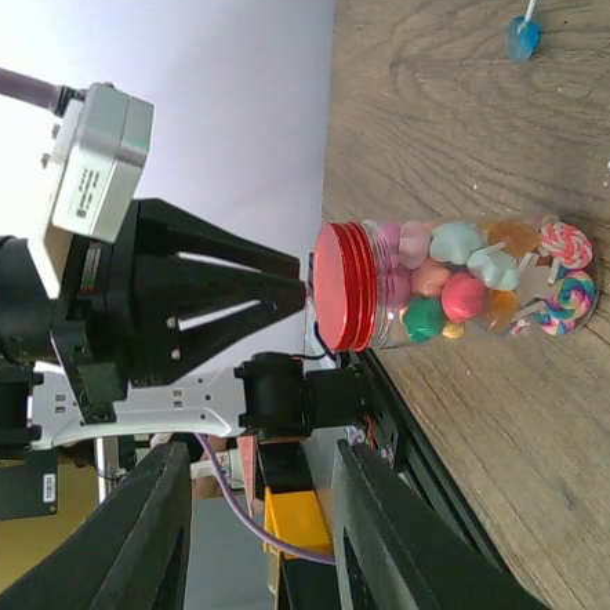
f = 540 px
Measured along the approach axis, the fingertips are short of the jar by 5.9 inches.
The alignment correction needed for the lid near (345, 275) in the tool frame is 1.5 inches right and 1.1 inches down.
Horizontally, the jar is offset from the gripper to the right.
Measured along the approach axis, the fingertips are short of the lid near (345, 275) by 5.7 inches.
